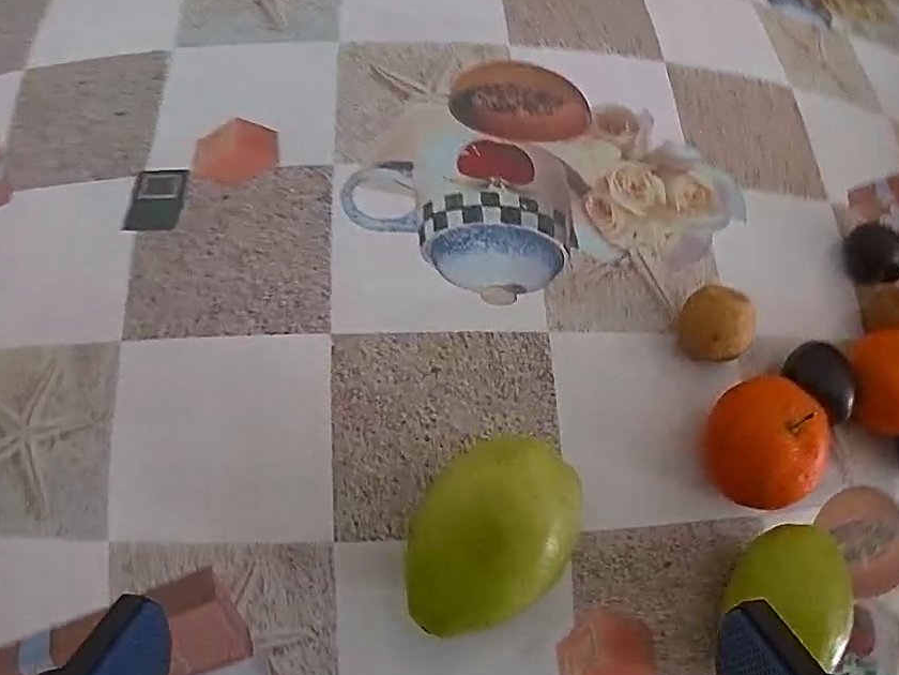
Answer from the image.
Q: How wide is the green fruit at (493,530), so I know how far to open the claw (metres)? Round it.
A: 0.04 metres
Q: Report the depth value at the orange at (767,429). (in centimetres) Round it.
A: 17 centimetres
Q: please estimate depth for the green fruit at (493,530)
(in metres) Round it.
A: 0.15 metres
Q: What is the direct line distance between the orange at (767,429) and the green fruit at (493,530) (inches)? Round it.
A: 3 inches
